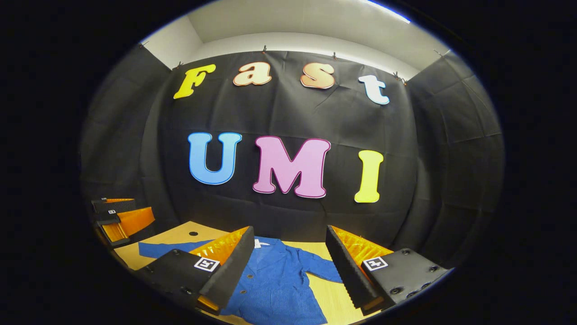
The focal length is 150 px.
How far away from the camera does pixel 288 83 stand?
2.323 feet

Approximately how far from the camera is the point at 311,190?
691mm

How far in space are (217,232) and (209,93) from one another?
0.981 m

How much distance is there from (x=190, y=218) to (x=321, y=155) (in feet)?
2.992

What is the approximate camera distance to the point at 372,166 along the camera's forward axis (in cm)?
70.9

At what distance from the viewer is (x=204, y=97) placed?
0.700 meters

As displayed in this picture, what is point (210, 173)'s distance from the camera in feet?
2.329

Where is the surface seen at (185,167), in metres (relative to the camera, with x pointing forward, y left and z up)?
(0.714, 0.628, -0.011)

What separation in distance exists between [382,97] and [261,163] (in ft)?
3.042

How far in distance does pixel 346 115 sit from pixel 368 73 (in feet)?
1.719

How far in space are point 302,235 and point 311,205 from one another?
0.213 metres

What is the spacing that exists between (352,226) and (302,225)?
0.964 ft

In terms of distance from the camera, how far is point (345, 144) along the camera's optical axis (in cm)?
70.8

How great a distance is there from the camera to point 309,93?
28.08 inches

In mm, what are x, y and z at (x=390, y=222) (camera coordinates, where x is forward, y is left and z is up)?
(705, -658, -415)

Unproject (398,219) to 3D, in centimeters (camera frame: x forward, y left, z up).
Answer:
(70.5, -73.2, -40.8)

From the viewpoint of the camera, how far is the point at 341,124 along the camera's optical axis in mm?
711

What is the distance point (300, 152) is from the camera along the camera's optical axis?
2.279 ft
